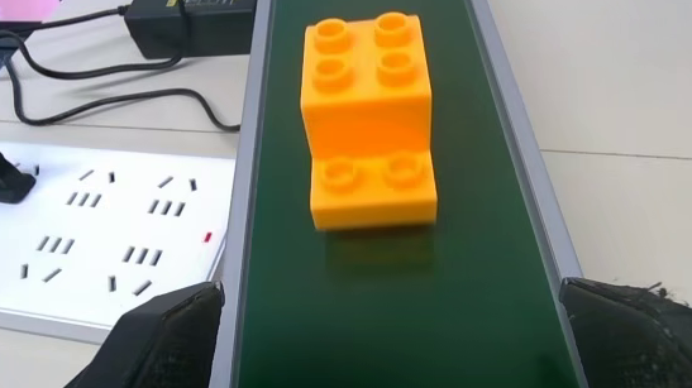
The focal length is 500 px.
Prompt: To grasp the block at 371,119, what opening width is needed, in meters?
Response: 0.032 meters

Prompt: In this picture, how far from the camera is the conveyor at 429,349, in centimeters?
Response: 11.5 centimeters

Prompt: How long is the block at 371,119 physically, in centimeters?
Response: 5.9 centimeters

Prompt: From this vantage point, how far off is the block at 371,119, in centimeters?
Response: 12.7 centimeters

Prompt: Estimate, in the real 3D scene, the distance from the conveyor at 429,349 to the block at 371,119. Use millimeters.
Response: 59 millimeters

